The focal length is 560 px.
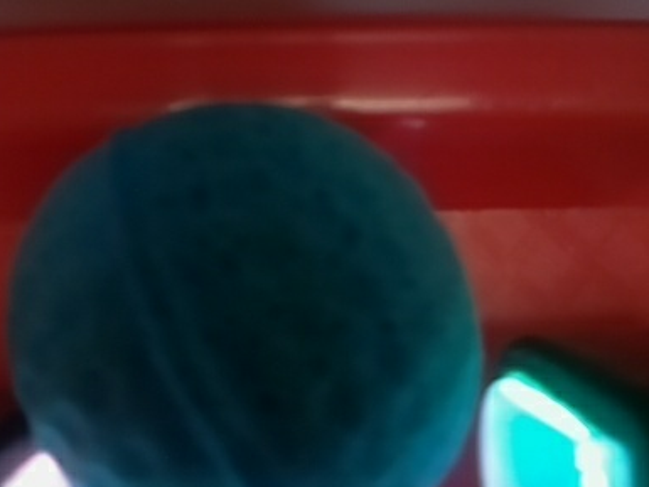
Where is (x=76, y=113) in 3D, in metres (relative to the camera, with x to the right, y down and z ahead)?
(-0.030, -0.016, 0.065)

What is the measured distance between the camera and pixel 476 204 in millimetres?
76

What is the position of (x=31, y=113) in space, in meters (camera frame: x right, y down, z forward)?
(-0.035, -0.016, 0.065)

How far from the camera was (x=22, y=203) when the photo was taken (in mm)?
69

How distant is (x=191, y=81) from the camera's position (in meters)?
0.065

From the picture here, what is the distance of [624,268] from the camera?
0.078 m

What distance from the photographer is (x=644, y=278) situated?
7.9cm

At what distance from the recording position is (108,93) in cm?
6.5

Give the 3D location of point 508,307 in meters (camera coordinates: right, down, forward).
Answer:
(0.025, 0.009, 0.077)

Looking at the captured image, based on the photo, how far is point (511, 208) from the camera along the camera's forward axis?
0.077 metres

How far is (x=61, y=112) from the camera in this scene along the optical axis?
0.213 feet

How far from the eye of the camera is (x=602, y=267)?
7.8cm
